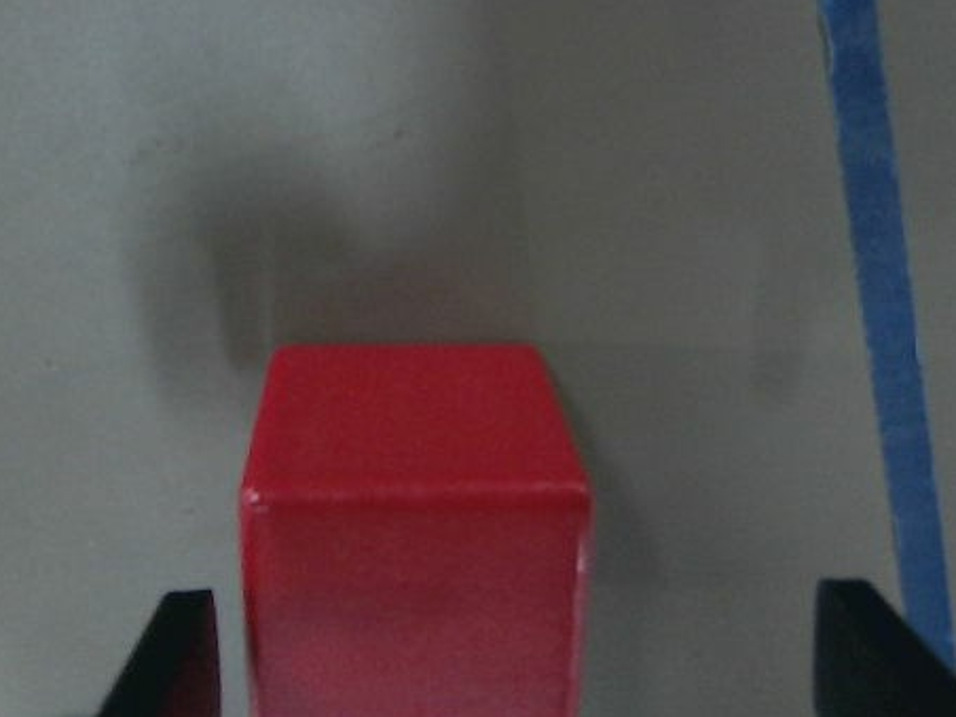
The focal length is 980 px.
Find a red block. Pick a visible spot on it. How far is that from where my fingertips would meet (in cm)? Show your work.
Where the fingertips would meet: pixel (508, 607), depth ≈ 16.0 cm
Red block: pixel (415, 504), depth ≈ 13.3 cm
Ahead = object depth − fingertip depth = 13.3 − 16.0 = -2.7 cm
Right of the fingertips ≈ -1.5 cm
Down from the fingertips ≈ -2.4 cm
Total distance = √(ahead² + right² + down²) = √((-2.7)² + (-1.5)² + (-2.4)²) = 3.9 cm
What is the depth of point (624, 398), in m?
0.188
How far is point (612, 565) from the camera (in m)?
0.200
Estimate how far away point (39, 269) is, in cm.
17.3
